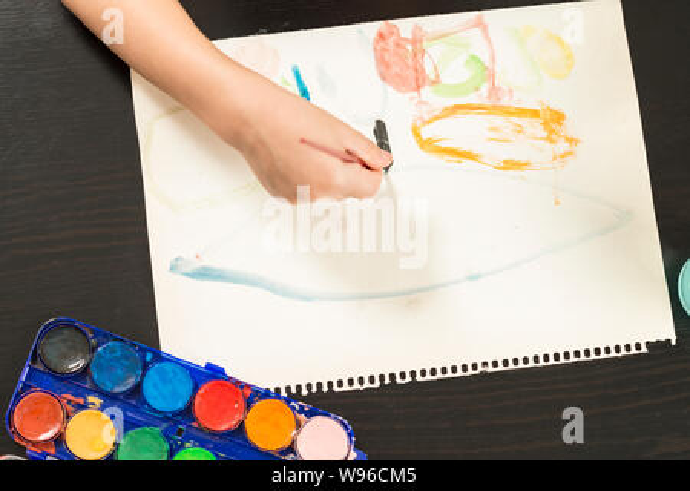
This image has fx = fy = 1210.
Longest side of the paint pan at (x=143, y=404) — how long? [meters] Return JSON.
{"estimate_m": 0.195}
So how far away from us is the paint pan at (x=143, y=404) in this picture? [meters] Return JSON.
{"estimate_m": 0.697}
